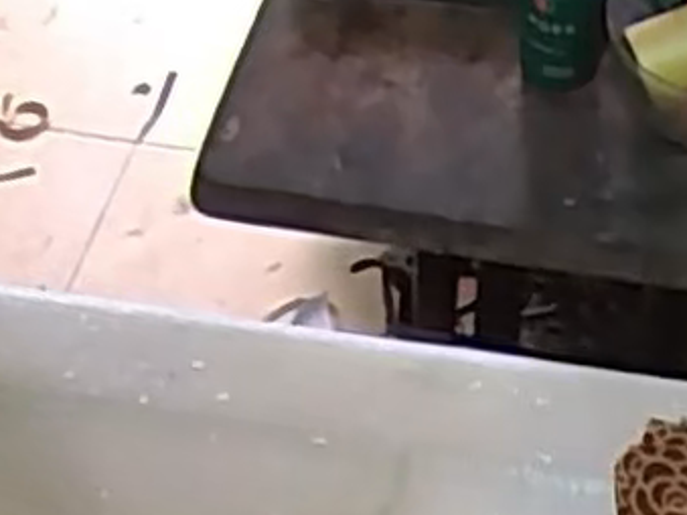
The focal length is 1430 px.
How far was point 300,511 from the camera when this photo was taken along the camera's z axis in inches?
23.41

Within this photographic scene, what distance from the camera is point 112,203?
1682mm

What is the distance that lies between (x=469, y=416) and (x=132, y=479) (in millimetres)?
143

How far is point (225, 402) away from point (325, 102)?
0.196 meters

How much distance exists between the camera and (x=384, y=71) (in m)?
0.769

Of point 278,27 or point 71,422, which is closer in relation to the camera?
point 71,422

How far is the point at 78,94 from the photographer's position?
1787 millimetres

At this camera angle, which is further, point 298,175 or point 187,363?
point 298,175

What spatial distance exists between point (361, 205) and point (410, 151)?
0.038 m

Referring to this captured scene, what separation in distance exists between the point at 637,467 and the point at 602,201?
0.572ft

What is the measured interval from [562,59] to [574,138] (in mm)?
43

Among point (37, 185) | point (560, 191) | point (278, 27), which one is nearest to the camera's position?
point (560, 191)

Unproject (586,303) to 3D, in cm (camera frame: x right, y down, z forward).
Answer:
(18.4, 3.5, 107.2)

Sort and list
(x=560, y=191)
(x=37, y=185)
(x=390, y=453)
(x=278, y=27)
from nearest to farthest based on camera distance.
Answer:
(x=390, y=453)
(x=560, y=191)
(x=278, y=27)
(x=37, y=185)

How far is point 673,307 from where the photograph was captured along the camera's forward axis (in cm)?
106.8

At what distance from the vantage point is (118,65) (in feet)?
5.958

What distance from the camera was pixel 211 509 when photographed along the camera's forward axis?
0.598 m

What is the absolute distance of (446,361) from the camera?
635mm

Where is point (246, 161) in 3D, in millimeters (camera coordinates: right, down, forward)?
(-50, -50, 737)

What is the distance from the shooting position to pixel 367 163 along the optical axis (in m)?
0.724

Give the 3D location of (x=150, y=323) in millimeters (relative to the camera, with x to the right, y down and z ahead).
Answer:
(-86, 29, 656)

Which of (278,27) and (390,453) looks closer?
(390,453)

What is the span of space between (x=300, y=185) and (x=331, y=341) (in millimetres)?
115
